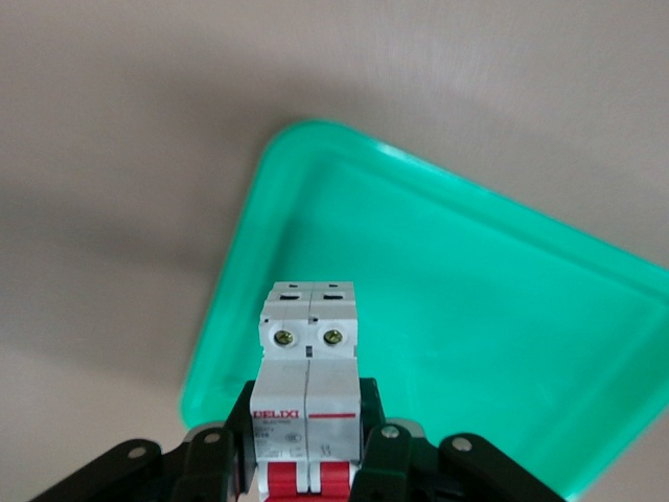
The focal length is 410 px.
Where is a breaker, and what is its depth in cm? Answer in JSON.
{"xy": [305, 397], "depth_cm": 13.0}
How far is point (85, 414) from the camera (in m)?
0.344
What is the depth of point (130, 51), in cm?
23.3
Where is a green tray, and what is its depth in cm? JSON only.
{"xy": [514, 329], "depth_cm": 30.0}
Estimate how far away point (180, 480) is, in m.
0.090
